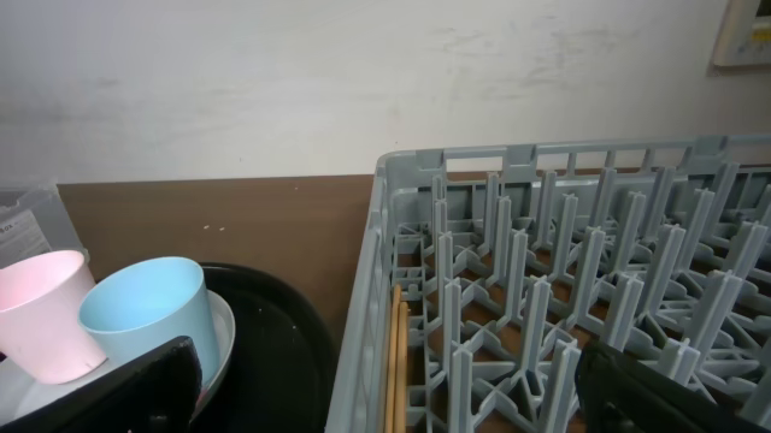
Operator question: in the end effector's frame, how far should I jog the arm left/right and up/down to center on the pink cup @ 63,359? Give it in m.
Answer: Shift 0.234 metres to the left and 0.142 metres down.
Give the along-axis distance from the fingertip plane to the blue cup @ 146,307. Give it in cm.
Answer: 15.8 centimetres.
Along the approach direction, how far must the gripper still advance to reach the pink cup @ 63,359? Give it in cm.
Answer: About 14.1 centimetres, forward only.
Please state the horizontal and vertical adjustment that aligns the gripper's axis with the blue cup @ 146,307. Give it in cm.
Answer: Aligning the claw with the blue cup @ 146,307 in the gripper frame takes 17.4 centimetres to the left and 10.8 centimetres down.
